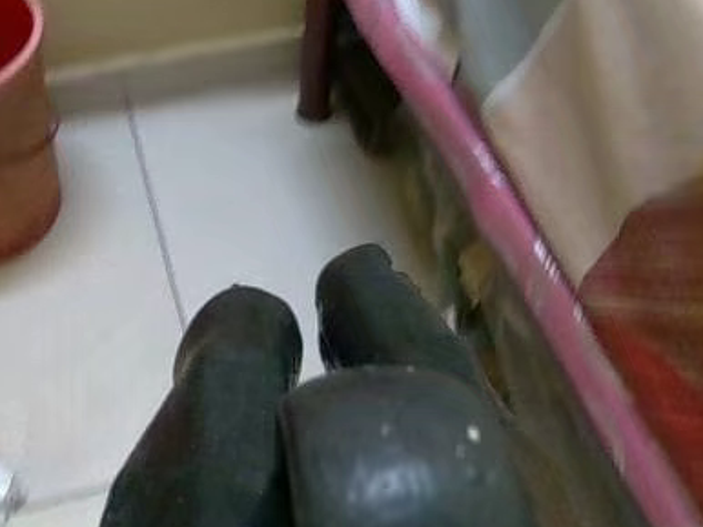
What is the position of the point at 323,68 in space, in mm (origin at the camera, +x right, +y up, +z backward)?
(-40, 265, -1029)

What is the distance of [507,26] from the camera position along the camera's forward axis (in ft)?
1.913

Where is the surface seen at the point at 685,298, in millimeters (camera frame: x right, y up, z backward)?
(191, -20, -460)

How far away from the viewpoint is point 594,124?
0.508m

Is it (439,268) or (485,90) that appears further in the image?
(439,268)

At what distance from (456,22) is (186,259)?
0.468m

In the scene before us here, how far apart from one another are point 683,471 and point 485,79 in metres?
0.315

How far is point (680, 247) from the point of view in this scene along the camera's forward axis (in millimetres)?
456

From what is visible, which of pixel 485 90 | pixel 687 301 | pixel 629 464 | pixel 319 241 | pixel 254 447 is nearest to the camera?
pixel 254 447

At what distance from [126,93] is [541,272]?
0.737m

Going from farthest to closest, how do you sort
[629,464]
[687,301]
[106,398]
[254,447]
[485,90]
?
1. [106,398]
2. [485,90]
3. [629,464]
4. [687,301]
5. [254,447]

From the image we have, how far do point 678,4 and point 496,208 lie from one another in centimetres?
19.7

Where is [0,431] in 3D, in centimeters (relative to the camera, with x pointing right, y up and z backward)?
(-38.8, -18.6, -79.1)

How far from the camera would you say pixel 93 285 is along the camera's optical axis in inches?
35.91

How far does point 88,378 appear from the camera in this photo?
84.0 cm

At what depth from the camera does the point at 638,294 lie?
1.618 ft

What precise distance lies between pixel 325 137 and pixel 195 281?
0.301 metres

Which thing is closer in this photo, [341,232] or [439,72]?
[439,72]

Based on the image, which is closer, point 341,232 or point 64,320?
point 64,320

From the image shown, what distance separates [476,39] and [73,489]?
1.942 ft

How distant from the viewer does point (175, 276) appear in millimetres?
931

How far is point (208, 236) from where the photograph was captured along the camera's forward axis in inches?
38.29

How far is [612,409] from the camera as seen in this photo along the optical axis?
523mm
